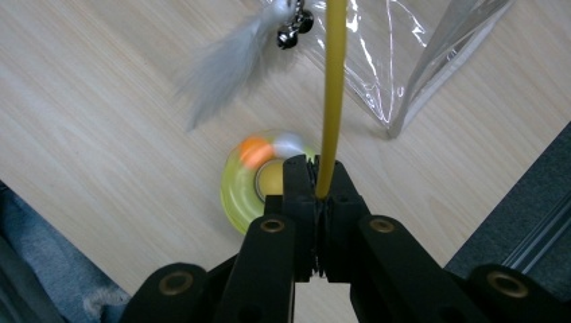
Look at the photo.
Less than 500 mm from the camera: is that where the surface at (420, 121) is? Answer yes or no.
yes
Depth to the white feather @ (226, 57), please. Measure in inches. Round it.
11 in.
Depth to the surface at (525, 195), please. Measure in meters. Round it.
I'd say 0.97 m.
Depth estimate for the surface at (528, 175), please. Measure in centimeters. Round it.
About 97 cm from the camera.
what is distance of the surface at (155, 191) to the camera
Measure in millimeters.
That's 260 mm.
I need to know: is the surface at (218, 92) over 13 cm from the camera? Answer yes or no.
yes
